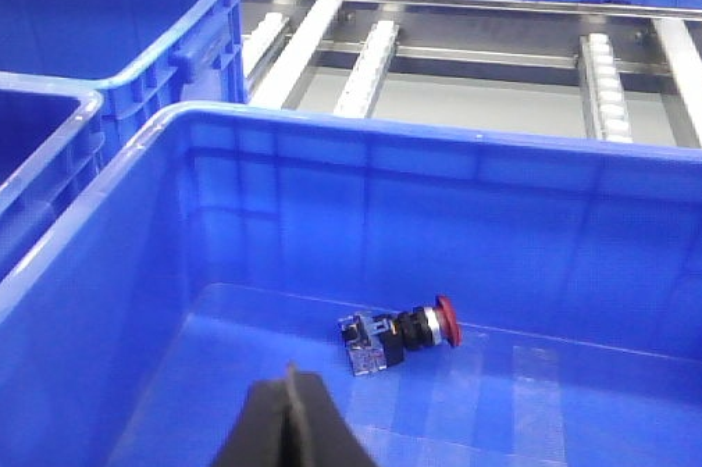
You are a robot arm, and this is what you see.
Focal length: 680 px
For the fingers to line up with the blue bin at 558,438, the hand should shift 6.9 inches to the right.
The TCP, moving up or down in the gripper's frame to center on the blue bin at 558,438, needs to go 7.9 inches down.
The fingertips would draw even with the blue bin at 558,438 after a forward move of 10.7 inches.
